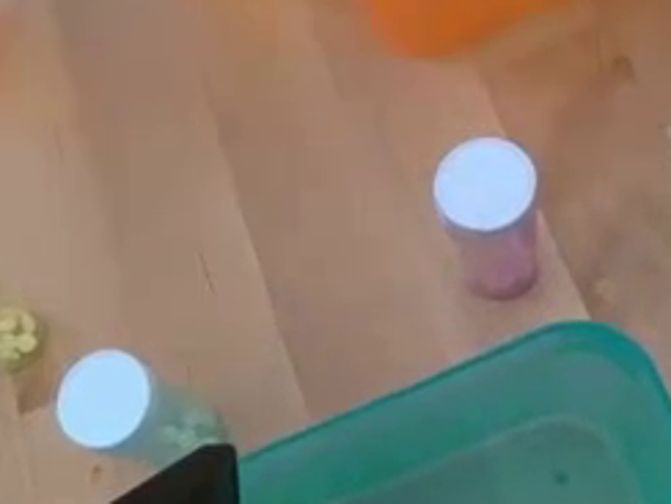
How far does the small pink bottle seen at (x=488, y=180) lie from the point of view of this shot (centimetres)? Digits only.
23.0
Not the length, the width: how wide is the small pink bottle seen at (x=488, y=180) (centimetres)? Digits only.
2.3
